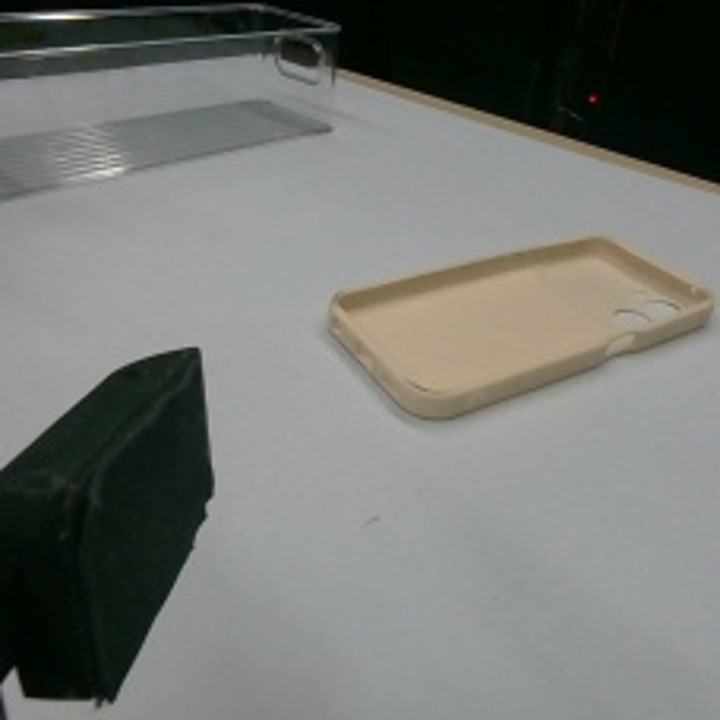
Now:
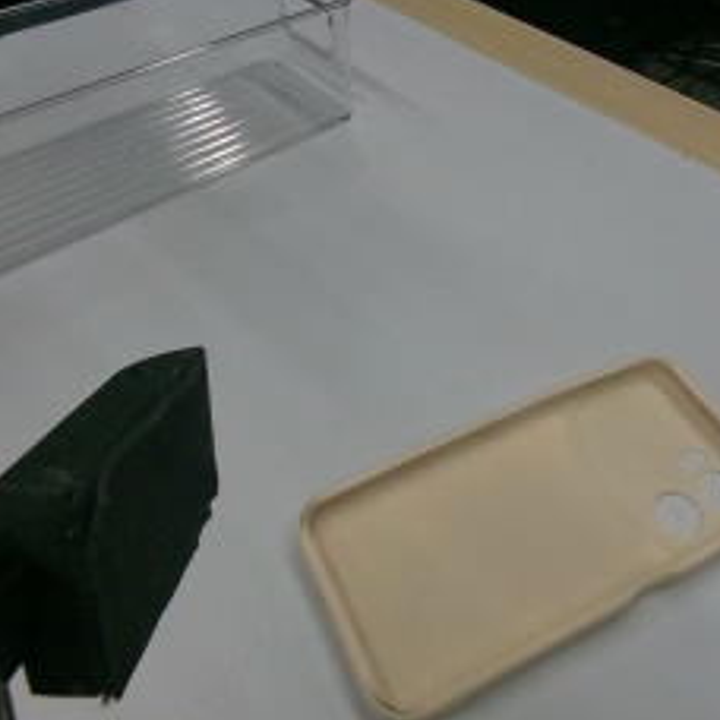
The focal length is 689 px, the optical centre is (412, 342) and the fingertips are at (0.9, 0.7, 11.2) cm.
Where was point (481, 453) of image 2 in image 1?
[471, 284]
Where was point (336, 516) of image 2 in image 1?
[361, 311]
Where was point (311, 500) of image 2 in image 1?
[338, 291]
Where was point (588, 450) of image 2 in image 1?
[556, 287]
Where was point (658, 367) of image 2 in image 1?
[603, 245]
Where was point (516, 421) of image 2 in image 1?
[496, 268]
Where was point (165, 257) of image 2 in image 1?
[180, 193]
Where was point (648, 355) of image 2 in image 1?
[594, 234]
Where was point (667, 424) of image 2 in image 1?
[616, 278]
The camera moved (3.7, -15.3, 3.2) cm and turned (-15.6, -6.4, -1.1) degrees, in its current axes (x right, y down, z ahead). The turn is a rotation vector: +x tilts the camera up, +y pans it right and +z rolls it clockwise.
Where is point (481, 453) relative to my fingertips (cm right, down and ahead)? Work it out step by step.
Match in image 1: (471, 284)
Lens distortion: small
With the camera's turn undone = (471, 284) rotated by (15.6, 6.4, 1.1) degrees = (560, 85)
Shift in y = 85 − 453 = -368 px
Pixels from centre = 85 − 342 = -257 px
Depth = (focal length × move down − pixels from centre × move ahead) ÷ shift = (689 × (-15.3) − (-257) × 3.2) ÷ (-368) = (-10541.7 − (-822.4)) ÷ (-368) = -9719.3 ÷ (-368) = 26.4 cm
Right of the camera = (x − centre x) × depth ÷ focal length = (481 − 412) × 26.4 ÷ 689 = 2.6 cm
Down from the camera = (y − centre y) × depth ÷ focal length = (453 − 342) × 26.4 ÷ 689 = 4.3 cm
From the fingertips = (right, down, depth) − fingertips = (2.6, 4.3, 26.4) − (0.9, 0.7, 11.2) = (1.7, 3.6, 15.2) cm
If I closed now, would that point be between the fingertips? no
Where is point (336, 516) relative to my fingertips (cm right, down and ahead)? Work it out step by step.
Match in image 1: (361, 311)
Lens distortion: small
With the camera's turn undone = (361, 311) rotated by (15.6, 6.4, 1.1) degrees = (440, 116)
Shift in y = 116 − 516 = -400 px
Pixels from centre = 116 − 342 = -226 px
Depth = (focal length × move down − pixels from centre × move ahead) ÷ shift = (689 × (-15.3) − (-226) × 3.2) ÷ (-400) = (-10541.7 − (-723.2)) ÷ (-400) = -9818.5 ÷ (-400) = 24.5 cm
Right of the camera = (x − centre x) × depth ÷ focal length = (336 − 412) × 24.5 ÷ 689 = -2.7 cm
Down from the camera = (y − centre y) × depth ÷ focal length = (516 − 342) × 24.5 ÷ 689 = 6.2 cm
From the fingertips = (right, down, depth) − fingertips = (-2.7, 6.2, 24.5) − (0.9, 0.7, 11.2) = (-3.6, 5.5, 13.3) cm
If I closed now, would that point be between the fingertips? no
